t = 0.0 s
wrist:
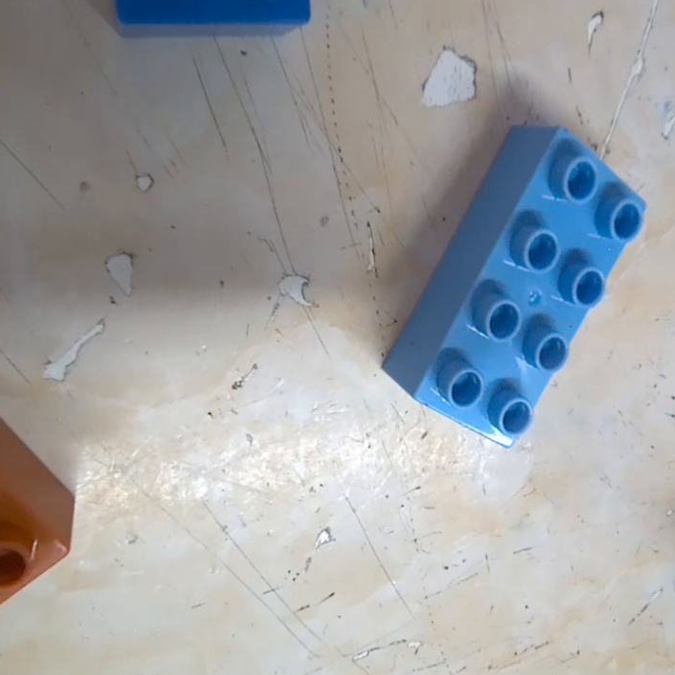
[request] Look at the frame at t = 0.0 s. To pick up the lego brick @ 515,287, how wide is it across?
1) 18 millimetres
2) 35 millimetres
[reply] 2
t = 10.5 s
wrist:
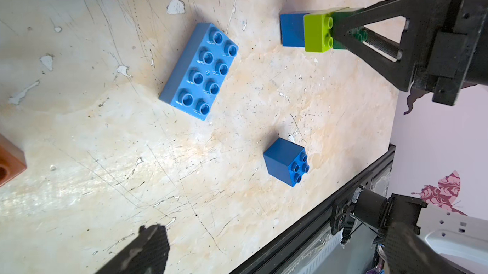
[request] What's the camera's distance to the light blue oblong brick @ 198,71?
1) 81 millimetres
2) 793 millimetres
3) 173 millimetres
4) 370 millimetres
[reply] 3
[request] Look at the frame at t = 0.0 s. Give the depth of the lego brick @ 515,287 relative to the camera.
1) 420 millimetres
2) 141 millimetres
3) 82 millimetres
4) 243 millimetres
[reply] 2
